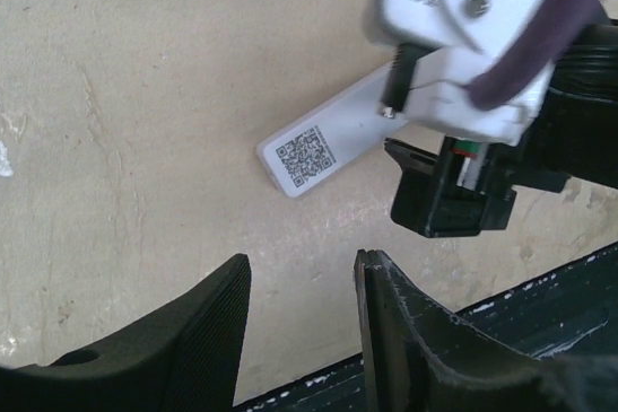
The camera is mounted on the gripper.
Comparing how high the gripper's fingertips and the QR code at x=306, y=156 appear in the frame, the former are lower.
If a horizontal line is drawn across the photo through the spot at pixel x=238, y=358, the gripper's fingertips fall above it.
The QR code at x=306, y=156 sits 13.4 cm from the gripper's fingertips.
